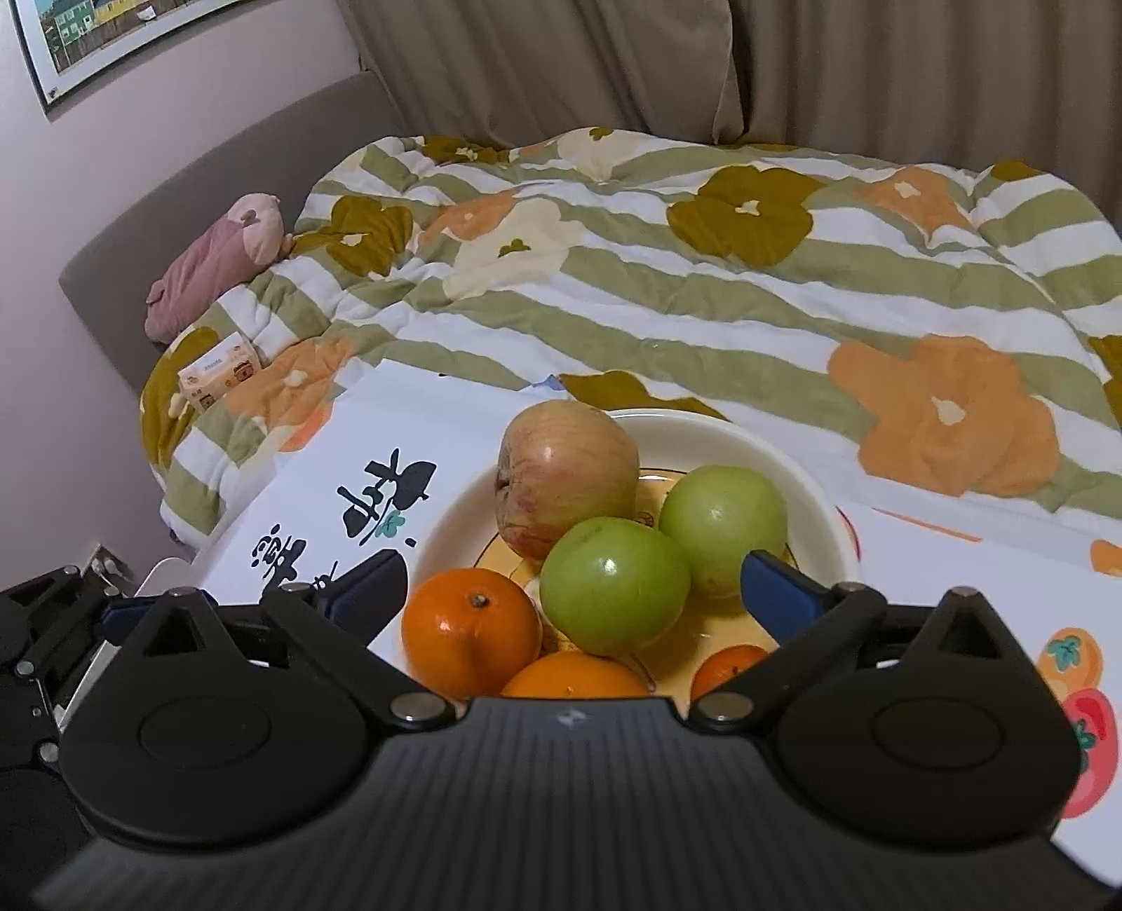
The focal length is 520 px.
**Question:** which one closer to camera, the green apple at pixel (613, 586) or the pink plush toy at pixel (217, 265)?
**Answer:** the green apple

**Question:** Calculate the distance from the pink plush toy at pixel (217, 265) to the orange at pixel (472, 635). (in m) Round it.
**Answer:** 1.07 m

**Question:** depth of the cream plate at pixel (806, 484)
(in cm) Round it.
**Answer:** 22 cm

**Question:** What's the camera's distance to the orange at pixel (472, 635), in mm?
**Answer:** 189 mm

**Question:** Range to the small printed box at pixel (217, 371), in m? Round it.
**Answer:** 0.77 m

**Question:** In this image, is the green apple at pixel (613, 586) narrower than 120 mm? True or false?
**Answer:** true

